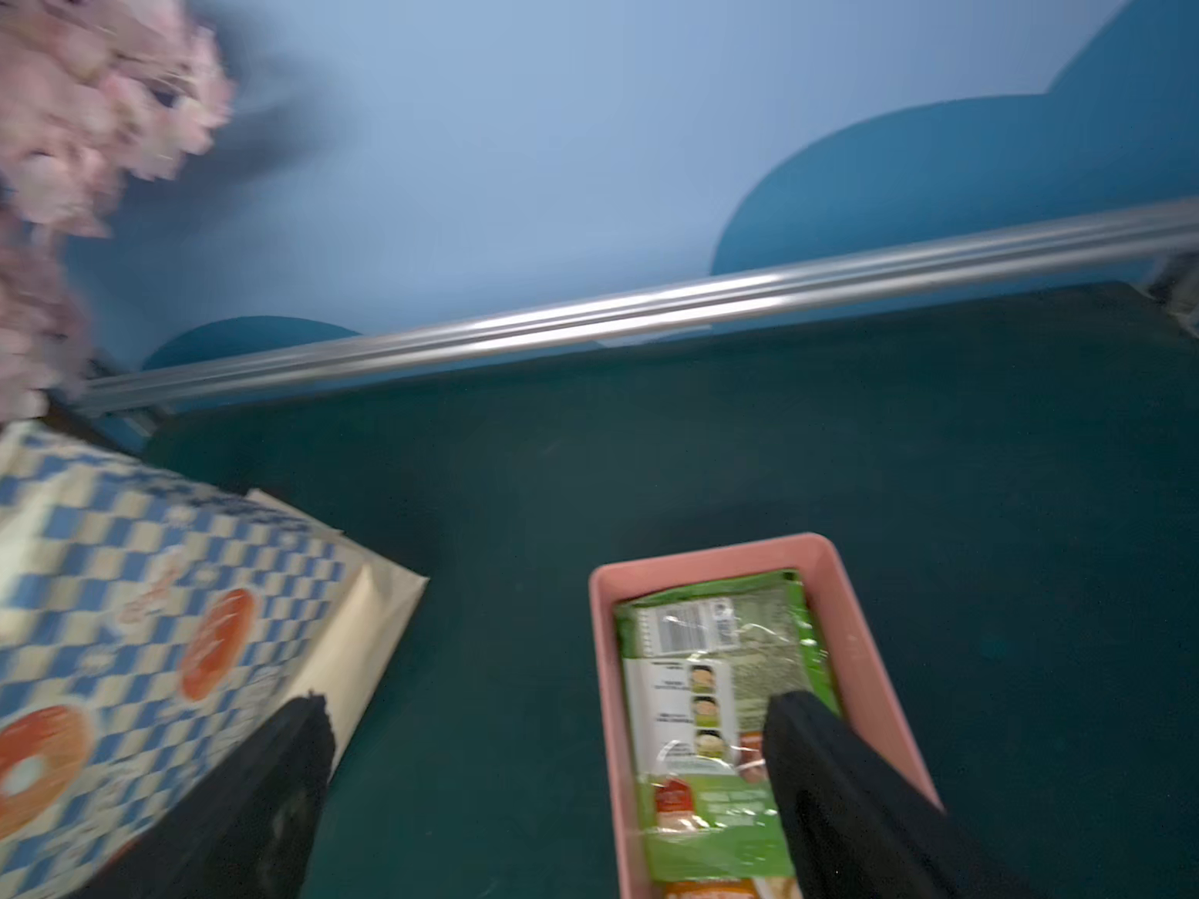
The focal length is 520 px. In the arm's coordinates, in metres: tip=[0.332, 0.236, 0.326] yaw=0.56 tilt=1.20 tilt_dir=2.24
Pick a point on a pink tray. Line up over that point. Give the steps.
Pink tray: pixel (607, 682)
Where the gripper would land: (672, 879)
Gap right in the picture ≈ -0.022 m
Gap up in the picture ≈ 0.088 m
Picture right, in the arm's axes = (cos(yaw), sin(yaw)) = (cos(0.56), sin(0.56)) = (0.847, 0.531)
Picture up, in the arm's axes = (-sin(yaw), cos(yaw)) = (-0.531, 0.847)
Move = gap right × picture right + gap up × picture up = -0.022 × (0.847, 0.531) + 0.088 × (-0.531, 0.847) = (-0.065, 0.063) m
Goal = tip + move = (0.332, 0.236) + (-0.065, 0.063) = (0.267, 0.299) m
Distance to move = √((-0.065)² + 0.063²) = 0.091 m
Lined up to begin with (within 0.02 m)? 0.091 ≥ 0.02, so no
